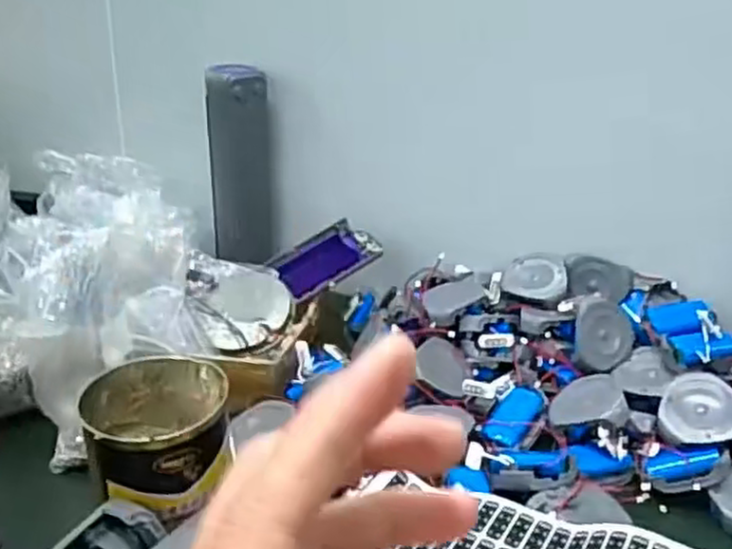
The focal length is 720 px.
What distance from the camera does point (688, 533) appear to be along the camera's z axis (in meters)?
0.626

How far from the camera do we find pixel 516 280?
0.826 metres

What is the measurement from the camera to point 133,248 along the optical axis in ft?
2.362

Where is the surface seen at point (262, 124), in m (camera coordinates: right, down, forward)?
(-0.134, -0.193, 0.933)

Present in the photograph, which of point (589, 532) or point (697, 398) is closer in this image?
point (589, 532)

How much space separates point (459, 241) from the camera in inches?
41.37

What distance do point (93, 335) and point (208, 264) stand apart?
0.220 m

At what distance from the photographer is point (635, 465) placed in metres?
0.680

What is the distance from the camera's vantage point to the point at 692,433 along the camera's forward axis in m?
0.661

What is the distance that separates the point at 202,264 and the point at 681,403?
0.545 metres

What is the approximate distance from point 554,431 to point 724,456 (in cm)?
14.7

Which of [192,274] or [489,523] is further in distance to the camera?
[192,274]

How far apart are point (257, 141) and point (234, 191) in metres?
0.071

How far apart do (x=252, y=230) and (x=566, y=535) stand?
585mm

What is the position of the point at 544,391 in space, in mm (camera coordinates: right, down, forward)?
(183, 120, 747)

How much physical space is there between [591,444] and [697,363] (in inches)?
5.37

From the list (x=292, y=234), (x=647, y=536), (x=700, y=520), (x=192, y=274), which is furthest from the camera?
(x=292, y=234)

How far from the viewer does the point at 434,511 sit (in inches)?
7.37

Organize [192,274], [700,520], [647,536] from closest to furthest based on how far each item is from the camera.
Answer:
1. [647,536]
2. [700,520]
3. [192,274]

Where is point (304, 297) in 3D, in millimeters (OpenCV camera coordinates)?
(-72, 27, 842)

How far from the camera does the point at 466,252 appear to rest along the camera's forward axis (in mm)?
1055

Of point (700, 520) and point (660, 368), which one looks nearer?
point (700, 520)

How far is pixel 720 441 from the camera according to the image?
2.146 feet
